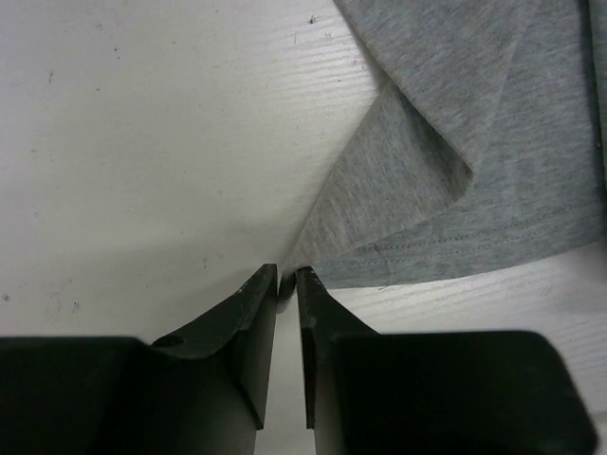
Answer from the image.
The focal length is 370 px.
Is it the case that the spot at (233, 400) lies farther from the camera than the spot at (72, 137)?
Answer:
no
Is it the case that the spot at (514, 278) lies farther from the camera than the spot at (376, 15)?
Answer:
yes
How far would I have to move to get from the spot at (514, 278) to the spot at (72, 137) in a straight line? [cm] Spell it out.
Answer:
twenty-one centimetres
